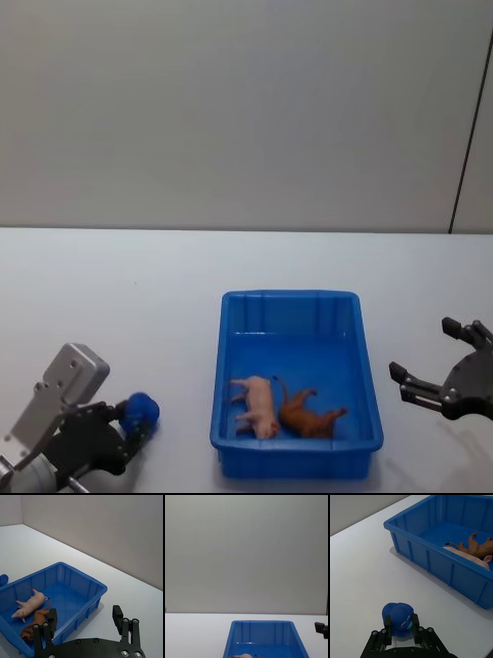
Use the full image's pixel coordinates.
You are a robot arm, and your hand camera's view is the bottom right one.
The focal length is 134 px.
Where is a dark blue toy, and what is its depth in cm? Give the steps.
Location: (398, 616)
Edges: (398, 603), (398, 636)
Span in the image = 636 - 603 = 33 px
True span ≈ 4.2 cm
Distance from the camera = focal length * true span / span in the image = 134 * 4.2 / 33 = 17.1 cm
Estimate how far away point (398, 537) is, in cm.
26.6
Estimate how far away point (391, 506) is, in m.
0.514
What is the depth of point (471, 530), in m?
0.299
